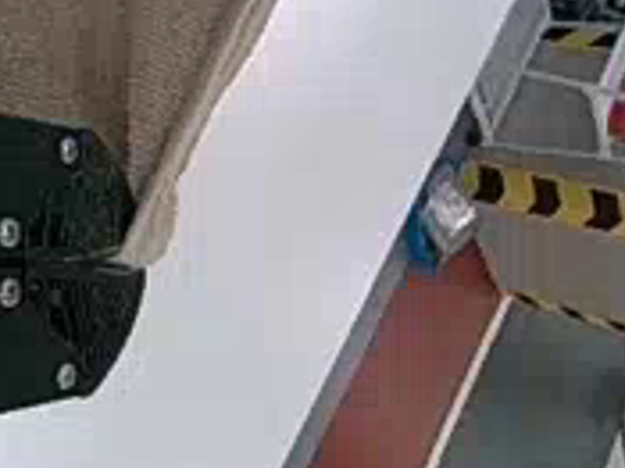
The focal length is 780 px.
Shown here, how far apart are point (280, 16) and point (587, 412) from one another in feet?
17.21

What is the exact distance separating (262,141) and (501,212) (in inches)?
84.96

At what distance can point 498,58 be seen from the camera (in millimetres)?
2377

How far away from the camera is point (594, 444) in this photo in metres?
5.61

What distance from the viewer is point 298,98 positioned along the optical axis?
0.46 metres

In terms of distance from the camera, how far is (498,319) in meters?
3.19

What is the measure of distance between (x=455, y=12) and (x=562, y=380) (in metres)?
4.18

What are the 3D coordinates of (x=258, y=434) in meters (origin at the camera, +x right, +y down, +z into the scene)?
(-0.033, 0.127, 0.495)

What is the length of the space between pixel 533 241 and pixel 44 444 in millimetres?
2374

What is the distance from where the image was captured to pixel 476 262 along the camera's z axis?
2919 mm

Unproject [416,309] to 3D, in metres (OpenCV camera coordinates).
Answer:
(0.352, 0.252, 2.580)

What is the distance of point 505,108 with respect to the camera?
8.330 ft

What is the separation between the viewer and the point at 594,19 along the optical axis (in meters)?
2.64

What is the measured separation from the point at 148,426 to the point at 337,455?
6.679 feet

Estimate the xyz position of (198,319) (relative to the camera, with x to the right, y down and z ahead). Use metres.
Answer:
(-0.060, 0.047, 0.429)

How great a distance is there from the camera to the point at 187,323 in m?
0.42

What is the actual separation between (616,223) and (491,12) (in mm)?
1763

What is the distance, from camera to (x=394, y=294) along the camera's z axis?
242.4 cm
